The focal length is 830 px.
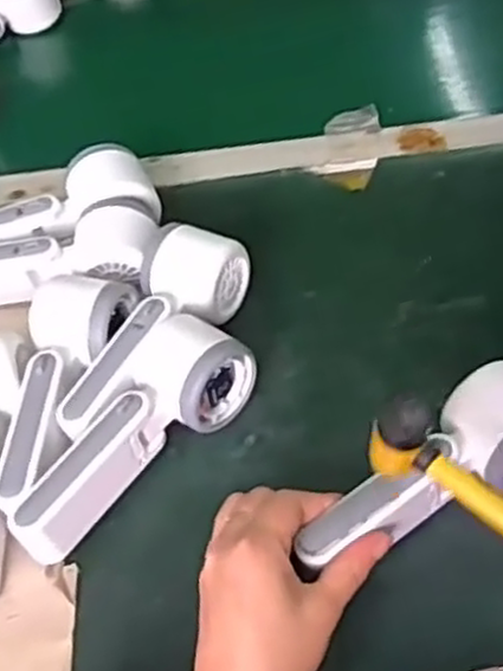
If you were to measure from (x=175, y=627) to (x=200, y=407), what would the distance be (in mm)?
127

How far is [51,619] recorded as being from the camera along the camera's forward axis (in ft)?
1.456

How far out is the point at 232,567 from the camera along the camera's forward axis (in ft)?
1.232

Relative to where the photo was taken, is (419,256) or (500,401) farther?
(419,256)

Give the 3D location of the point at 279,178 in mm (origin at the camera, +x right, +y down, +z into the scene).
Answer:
(23, -121, 657)

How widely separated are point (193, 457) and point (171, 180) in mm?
255

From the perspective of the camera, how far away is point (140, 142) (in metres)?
1.061

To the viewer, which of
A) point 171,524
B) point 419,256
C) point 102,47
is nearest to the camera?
point 171,524

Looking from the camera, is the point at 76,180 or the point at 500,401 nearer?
the point at 500,401

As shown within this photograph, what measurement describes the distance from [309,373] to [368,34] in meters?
0.628

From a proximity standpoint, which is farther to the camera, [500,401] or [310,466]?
[310,466]

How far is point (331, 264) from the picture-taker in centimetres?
60.4

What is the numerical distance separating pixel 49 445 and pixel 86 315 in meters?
0.091

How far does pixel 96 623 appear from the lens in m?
0.441

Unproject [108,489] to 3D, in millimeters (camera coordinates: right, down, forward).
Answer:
(-80, 88, 471)

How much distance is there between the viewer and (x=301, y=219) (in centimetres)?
63.4

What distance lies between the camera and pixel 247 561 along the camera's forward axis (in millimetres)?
376

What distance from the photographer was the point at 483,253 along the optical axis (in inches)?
23.11

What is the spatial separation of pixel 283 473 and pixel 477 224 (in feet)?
0.807

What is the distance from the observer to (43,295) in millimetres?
536

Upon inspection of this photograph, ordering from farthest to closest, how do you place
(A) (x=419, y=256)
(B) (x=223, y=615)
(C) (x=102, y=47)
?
(C) (x=102, y=47)
(A) (x=419, y=256)
(B) (x=223, y=615)

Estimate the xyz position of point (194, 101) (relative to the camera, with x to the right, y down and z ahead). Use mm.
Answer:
(-67, -286, 1058)

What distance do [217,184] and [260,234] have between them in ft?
0.212
